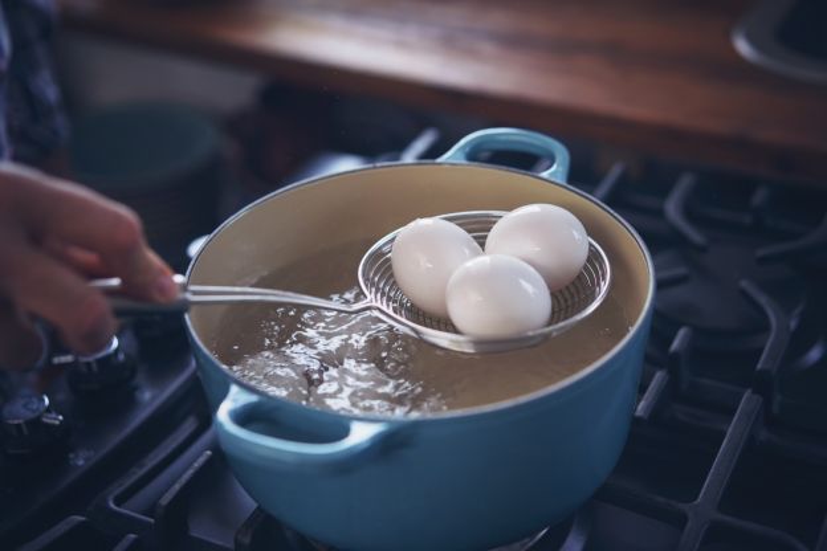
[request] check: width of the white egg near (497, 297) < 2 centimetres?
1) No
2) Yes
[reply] 1
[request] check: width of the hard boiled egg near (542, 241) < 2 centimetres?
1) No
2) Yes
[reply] 1
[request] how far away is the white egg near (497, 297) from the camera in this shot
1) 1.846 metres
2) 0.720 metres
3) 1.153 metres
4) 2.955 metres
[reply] 2
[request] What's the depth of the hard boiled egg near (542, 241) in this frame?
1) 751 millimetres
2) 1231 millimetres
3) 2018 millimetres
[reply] 1
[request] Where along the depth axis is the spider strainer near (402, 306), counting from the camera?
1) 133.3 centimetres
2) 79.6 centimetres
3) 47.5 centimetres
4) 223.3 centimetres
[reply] 2
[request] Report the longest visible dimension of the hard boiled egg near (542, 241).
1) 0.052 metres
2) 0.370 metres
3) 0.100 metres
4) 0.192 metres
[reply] 1
